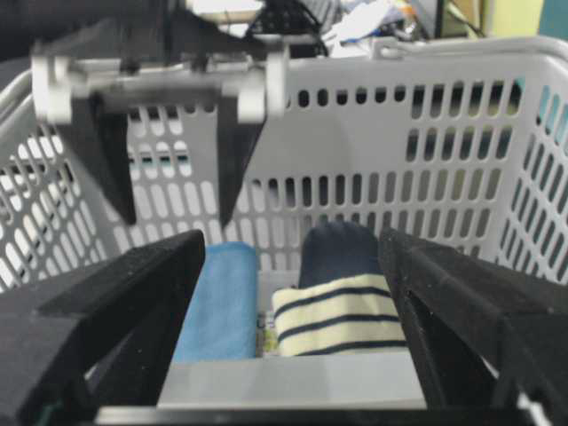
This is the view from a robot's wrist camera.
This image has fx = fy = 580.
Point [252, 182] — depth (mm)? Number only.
521

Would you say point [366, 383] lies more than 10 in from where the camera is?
no

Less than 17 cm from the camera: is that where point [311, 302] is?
no

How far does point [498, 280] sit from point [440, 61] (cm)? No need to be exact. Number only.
38

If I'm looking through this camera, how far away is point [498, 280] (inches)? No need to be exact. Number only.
4

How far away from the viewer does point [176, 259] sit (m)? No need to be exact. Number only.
0.14

